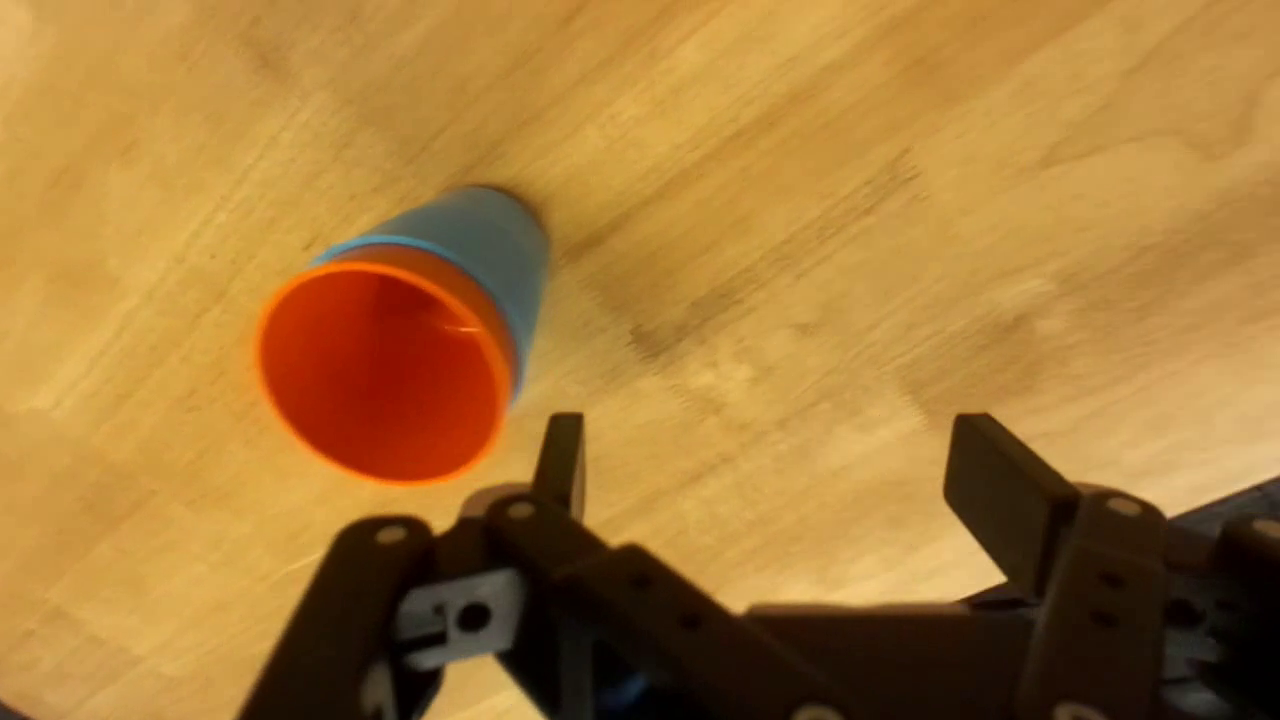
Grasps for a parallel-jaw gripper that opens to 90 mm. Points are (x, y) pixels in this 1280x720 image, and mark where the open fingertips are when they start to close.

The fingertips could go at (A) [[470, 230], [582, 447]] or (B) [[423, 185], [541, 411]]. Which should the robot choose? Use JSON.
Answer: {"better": "B", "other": "slips"}

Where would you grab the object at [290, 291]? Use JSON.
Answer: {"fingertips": [[289, 256], [520, 418]]}

